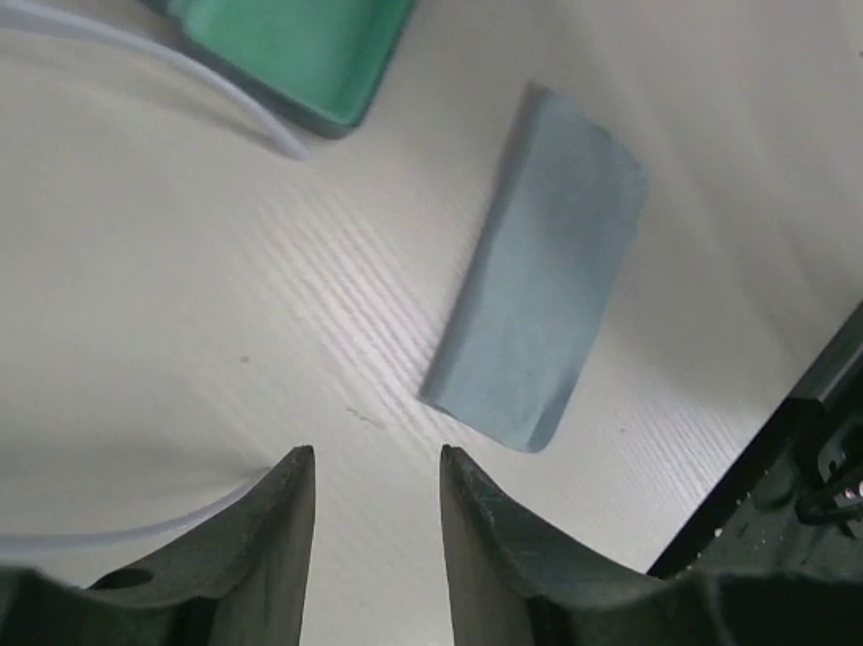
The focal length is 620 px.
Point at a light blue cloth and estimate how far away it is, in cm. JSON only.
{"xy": [561, 226], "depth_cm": 27.0}
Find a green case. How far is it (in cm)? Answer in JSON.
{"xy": [309, 56], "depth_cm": 22.2}
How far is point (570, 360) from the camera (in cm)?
27.8
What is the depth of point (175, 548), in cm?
8.8
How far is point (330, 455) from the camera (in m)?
0.238
